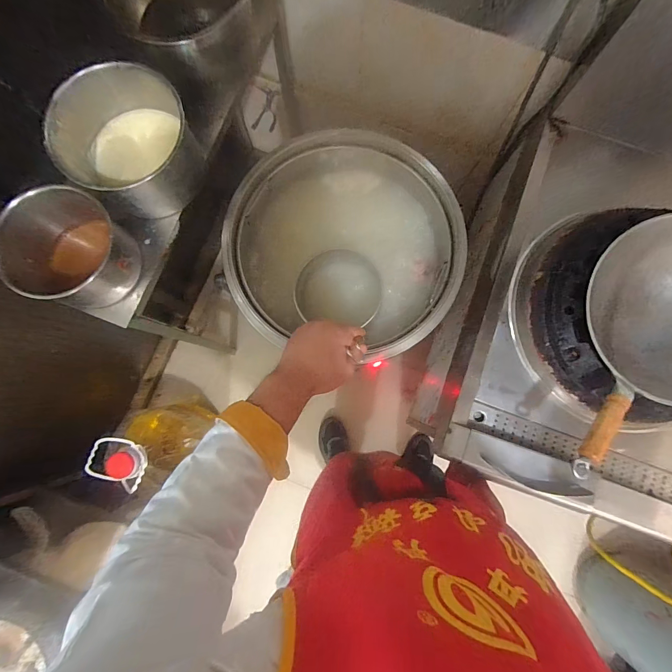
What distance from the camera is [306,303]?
0.768 m

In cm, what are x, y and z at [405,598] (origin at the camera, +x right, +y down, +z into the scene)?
(4.8, 18.1, 24.3)

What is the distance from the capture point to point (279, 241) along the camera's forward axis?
79.7 centimetres

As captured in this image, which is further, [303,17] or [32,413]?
[32,413]

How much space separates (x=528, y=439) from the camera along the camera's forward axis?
2.363ft

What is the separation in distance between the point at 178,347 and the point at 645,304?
1531 millimetres

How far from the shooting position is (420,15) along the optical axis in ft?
2.493

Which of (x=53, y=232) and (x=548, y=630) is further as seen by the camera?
(x=53, y=232)

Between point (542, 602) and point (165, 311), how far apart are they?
4.883 ft

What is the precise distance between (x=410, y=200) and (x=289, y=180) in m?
0.284

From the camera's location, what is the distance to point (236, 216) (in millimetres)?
720

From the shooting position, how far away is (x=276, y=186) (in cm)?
77.6

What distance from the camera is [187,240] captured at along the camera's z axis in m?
1.415

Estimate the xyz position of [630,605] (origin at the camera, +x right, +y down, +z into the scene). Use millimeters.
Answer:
(934, 853, 1117)

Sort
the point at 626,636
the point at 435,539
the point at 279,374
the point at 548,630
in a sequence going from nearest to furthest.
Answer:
the point at 548,630 < the point at 435,539 < the point at 279,374 < the point at 626,636

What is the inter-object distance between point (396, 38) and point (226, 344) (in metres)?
1.159

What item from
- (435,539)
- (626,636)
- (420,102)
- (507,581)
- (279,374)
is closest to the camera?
(507,581)

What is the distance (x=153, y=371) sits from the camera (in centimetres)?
148.0

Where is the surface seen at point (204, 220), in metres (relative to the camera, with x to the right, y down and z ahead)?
(-0.538, -0.471, 1.443)

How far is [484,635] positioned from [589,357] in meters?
0.584

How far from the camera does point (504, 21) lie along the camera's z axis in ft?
2.307

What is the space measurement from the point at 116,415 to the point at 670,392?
5.826 feet

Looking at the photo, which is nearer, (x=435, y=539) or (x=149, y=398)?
(x=435, y=539)
